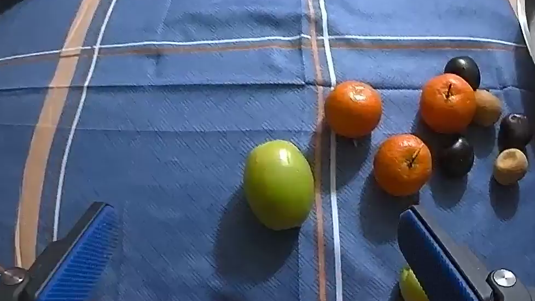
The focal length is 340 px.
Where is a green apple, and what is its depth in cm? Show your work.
Position in the image: (278, 176)
Endpoints: (273, 140), (284, 228)
Apparent span = sqrt((284 - 273)^2 + (228 - 140)^2) = 89 px
True span: about 4.9 cm
Distance from the camera = focal length * true span / apparent span = 340 * 4.9 / 89 = 18.7 cm
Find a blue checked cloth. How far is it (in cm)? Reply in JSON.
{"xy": [214, 38], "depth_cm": 26.6}
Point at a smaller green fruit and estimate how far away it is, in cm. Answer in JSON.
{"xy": [414, 297], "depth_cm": 14.5}
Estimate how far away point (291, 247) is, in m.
0.187
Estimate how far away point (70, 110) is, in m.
0.253
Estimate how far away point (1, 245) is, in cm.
20.4
